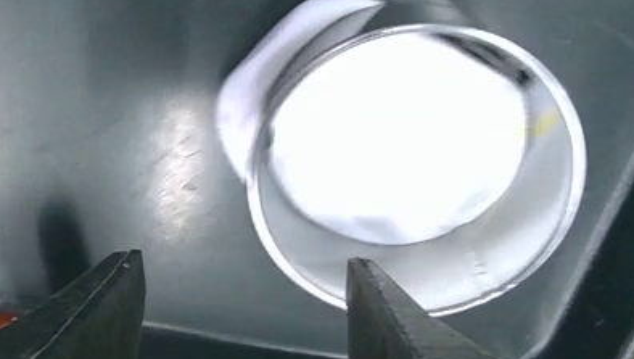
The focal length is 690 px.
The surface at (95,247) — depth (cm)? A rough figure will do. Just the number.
21
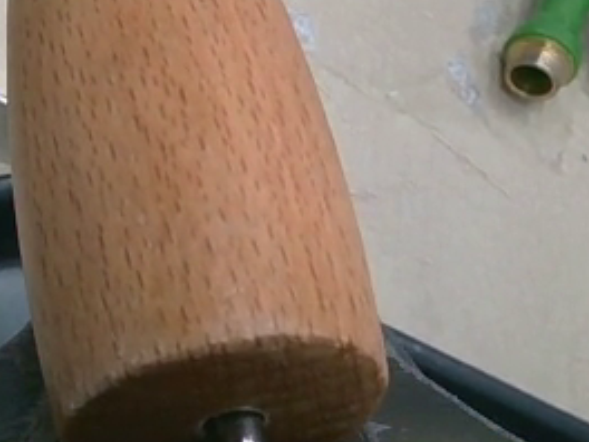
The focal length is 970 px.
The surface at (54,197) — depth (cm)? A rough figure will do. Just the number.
8
